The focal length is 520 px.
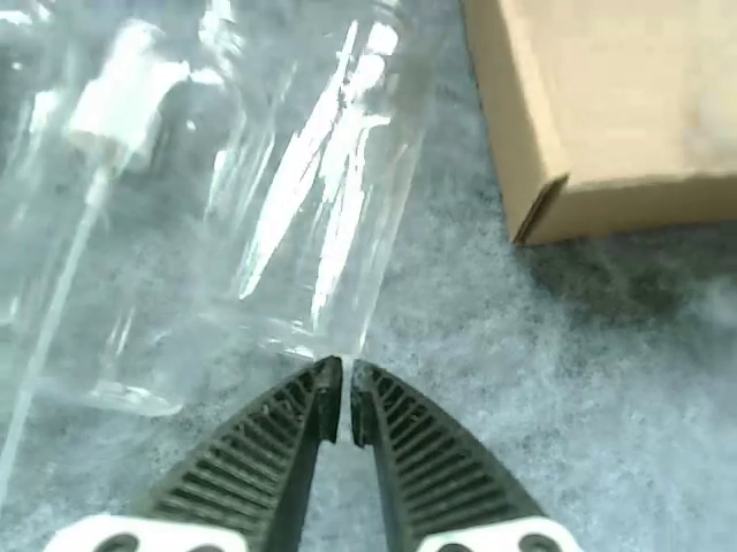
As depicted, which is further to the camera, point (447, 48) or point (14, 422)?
point (447, 48)

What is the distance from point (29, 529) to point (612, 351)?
167mm

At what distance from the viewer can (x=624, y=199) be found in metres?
0.128

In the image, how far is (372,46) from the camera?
173 millimetres

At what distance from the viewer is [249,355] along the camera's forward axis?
0.149 m

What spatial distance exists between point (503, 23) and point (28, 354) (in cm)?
15.9

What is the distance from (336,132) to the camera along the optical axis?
166 mm

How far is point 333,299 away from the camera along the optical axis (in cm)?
15.3

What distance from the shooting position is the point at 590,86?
16.6cm

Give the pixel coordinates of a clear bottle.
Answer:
(334, 185)

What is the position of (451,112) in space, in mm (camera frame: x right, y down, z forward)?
(22, -53, 166)

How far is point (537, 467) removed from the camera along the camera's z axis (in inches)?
5.50

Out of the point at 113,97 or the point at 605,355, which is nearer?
the point at 605,355

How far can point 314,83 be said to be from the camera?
6.70 inches

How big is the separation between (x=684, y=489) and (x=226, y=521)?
4.74 inches

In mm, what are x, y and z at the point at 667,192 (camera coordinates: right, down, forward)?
(69, -20, 126)

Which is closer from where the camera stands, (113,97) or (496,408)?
(496,408)

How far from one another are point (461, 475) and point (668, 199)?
0.294ft
